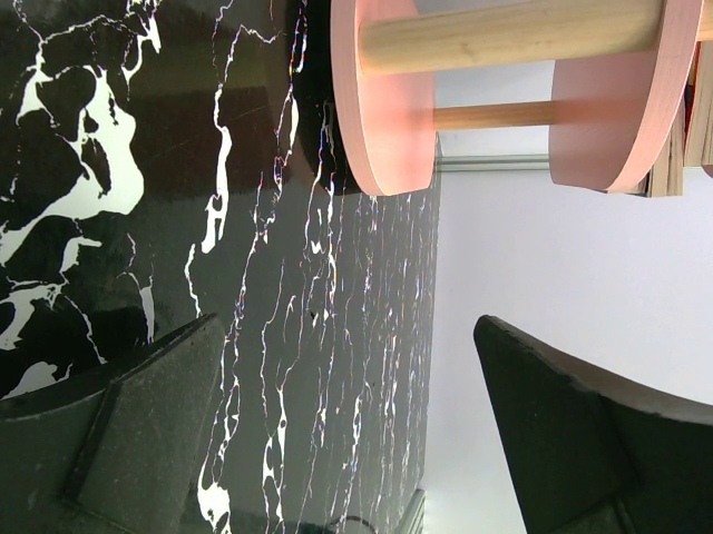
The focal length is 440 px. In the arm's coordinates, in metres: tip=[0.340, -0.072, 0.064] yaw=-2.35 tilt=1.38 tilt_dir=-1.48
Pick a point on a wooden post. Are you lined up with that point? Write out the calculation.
Wooden post: pixel (538, 30)
Spot straight below the gripper: (201, 318)
Offset right in the picture ≈ 0.094 m
Offset up in the picture ≈ 0.142 m
Picture right, in the arm's axes = (cos(yaw), sin(yaw)) = (cos(-2.35), sin(-2.35)) = (-0.703, -0.711)
Picture up, in the arm's axes = (-sin(yaw), cos(yaw)) = (0.711, -0.703)
Move = offset right × picture right + offset up × picture up = 0.094 × (-0.703, -0.711) + 0.142 × (0.711, -0.703) = (0.035, -0.167) m
Target = tip + move = (0.340, -0.072) + (0.035, -0.167) = (0.375, -0.239) m
Distance to move = √(0.035² + (-0.167)²) = 0.171 m
Lined up (within 0.02 m)? 0.171 ≥ 0.02, so no
